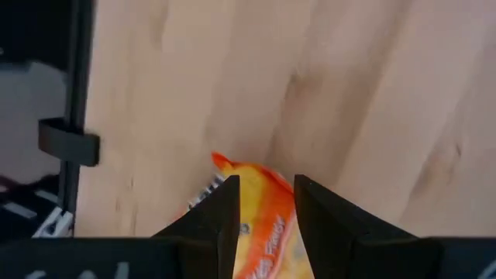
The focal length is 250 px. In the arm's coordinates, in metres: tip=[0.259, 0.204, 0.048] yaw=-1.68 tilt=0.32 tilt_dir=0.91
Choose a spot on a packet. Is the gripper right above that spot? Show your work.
Packet: at (263, 221)
Spot straight below the gripper: (286, 154)
Error right in the image ≈ -0.006 m
Error up in the image ≈ -0.027 m
Image right, in the arm's axes = (cos(yaw), sin(yaw)) = (cos(-1.68), sin(-1.68)) = (-0.109, -0.994)
Image up, in the arm's axes = (-sin(yaw), cos(yaw)) = (0.994, -0.109)
Move = error right × image right + error up × image up = -0.006 × (-0.109, -0.994) + (-0.027) × (0.994, -0.109) = (-0.026, 0.009) m
Goal = tip + move = (0.259, 0.204) + (-0.026, 0.009) = (0.233, 0.213) m
Distance to move = √((-0.026)² + 0.009²) = 0.028 m
Lined up (within 0.02 m)? 0.028 ≥ 0.02, so no
